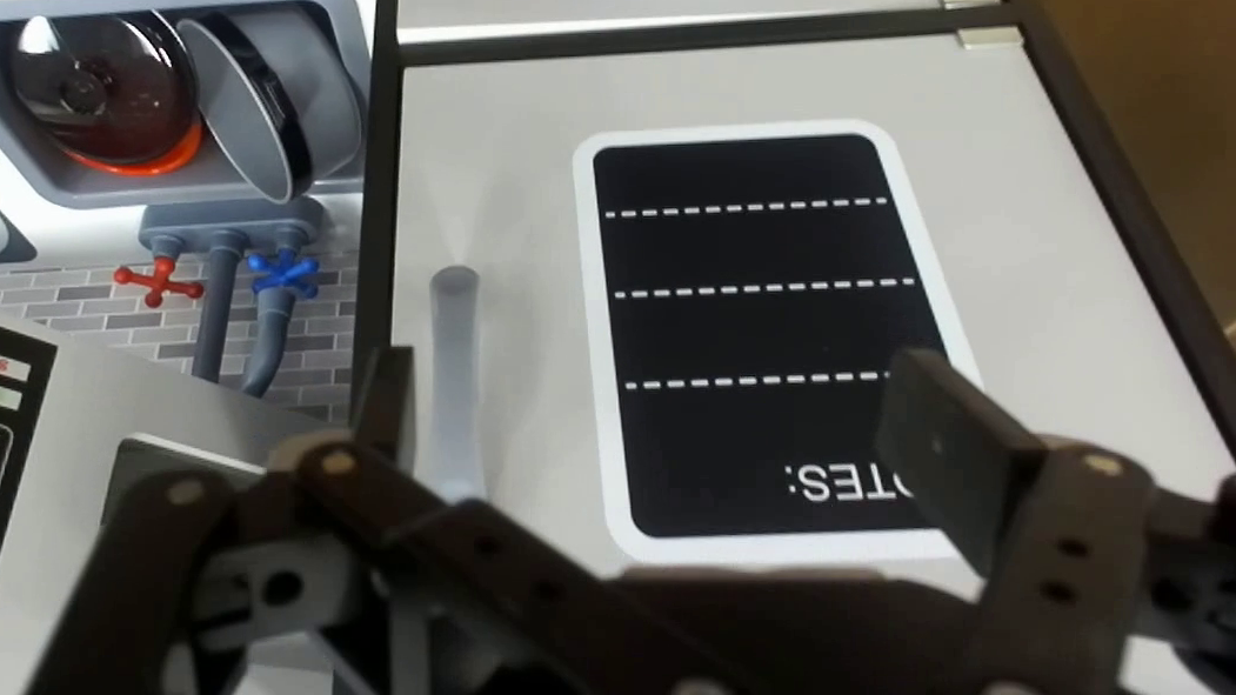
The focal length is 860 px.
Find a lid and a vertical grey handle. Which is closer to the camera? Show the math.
Lid: at (102, 81), depth ≈ 52.3 cm
Vertical grey handle: at (453, 475), depth ≈ 26.7 cm
Comparison: 26.7 < 52.3
Answer: vertical grey handle
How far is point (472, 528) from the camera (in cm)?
9.5
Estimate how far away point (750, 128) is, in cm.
36.1
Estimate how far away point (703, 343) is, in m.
0.312
